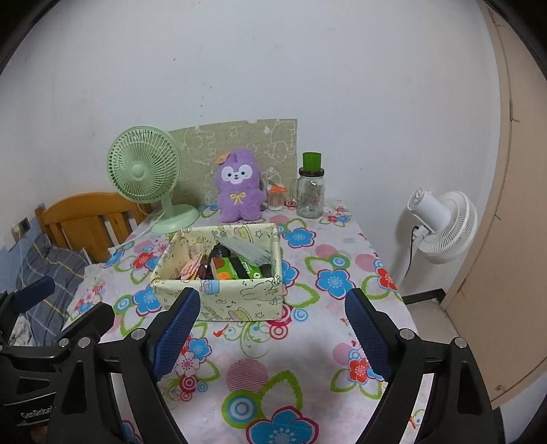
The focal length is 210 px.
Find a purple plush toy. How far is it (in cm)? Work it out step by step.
Position in the image: (238, 191)
Endpoints: (216, 187), (260, 183)
Apparent size = √((260 - 216)² + (187 - 183)²) = 44 px
Actual size ≈ 13.0 cm
Depth = focal length · actual size / apparent size = 210 · 13.0 / 44 = 62.0 cm
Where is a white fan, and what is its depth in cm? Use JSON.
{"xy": [441, 222], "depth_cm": 55.0}
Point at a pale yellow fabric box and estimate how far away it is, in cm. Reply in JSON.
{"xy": [239, 297], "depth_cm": 28.1}
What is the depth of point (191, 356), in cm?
26.3
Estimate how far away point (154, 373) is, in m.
0.054
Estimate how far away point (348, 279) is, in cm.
39.4
